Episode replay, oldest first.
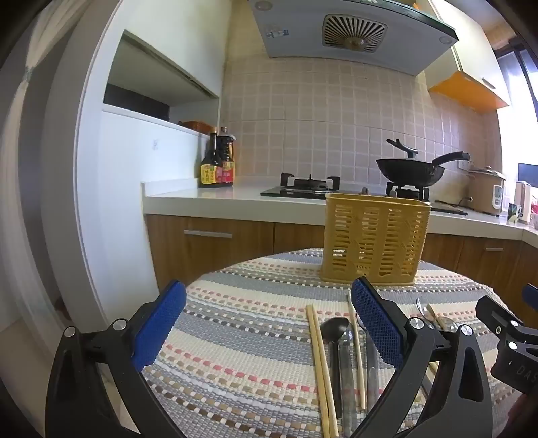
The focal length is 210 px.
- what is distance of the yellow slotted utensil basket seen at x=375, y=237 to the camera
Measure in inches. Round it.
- 12 inches.
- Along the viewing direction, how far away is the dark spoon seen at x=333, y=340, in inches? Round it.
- 8 inches.
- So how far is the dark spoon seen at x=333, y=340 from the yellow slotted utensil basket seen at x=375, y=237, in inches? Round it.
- 7 inches.
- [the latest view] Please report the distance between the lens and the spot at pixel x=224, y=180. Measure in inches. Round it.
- 36 inches.
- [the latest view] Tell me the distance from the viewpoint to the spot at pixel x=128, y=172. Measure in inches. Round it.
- 18 inches.
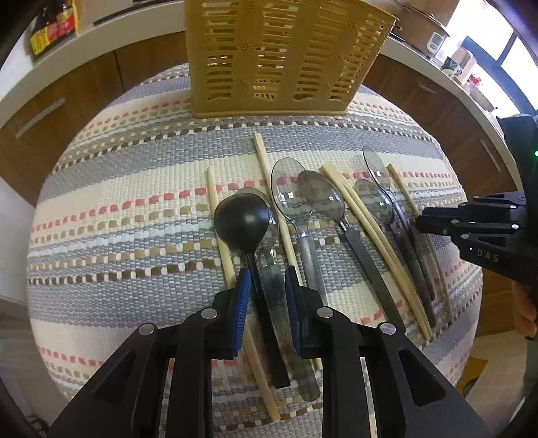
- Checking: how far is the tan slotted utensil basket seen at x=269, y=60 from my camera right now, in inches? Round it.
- 5 inches.
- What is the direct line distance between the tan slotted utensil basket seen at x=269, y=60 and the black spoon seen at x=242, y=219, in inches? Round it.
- 5 inches.
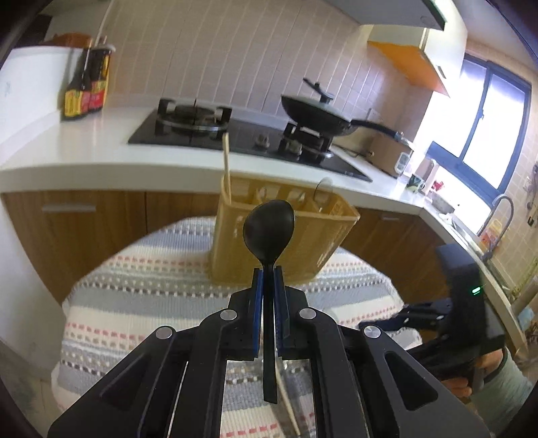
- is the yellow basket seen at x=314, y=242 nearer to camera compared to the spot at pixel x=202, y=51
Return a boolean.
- True
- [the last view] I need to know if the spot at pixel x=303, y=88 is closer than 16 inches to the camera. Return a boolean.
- False
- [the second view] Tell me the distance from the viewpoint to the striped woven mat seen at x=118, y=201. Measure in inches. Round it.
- 5 inches.
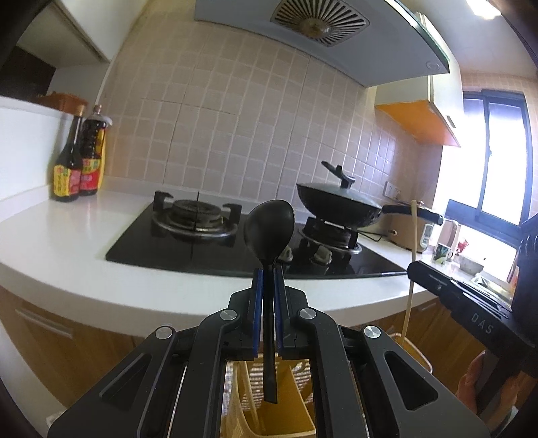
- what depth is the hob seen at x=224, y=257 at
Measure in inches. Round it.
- 14 inches.
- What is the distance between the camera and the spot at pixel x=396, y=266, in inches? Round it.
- 21 inches.
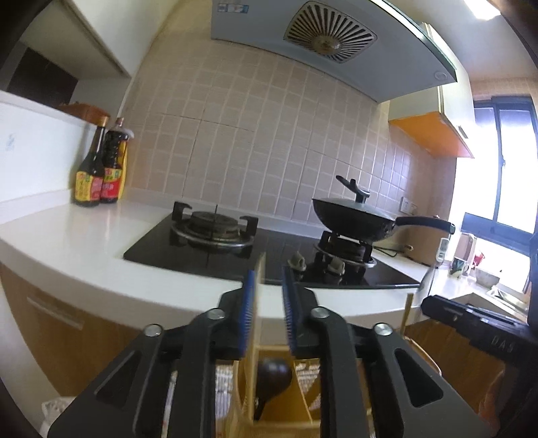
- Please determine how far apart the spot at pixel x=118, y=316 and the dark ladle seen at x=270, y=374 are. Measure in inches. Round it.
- 8 inches.
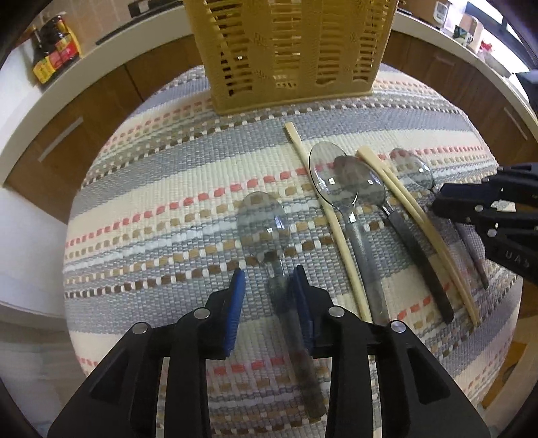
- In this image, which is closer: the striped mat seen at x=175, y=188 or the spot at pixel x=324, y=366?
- The spot at pixel x=324, y=366.
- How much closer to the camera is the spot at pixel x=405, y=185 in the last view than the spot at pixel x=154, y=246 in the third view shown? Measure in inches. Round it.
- 6 inches.
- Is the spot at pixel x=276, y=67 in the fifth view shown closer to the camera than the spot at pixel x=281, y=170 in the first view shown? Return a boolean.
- True
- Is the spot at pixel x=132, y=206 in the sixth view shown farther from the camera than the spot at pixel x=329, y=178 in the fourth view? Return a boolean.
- False
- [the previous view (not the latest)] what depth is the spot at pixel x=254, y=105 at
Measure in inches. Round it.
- 29 inches.
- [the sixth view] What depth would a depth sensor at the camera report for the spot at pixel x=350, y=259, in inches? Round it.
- 5 inches.
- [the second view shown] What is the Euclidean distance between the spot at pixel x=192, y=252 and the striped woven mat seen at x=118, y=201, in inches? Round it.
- 3 inches.
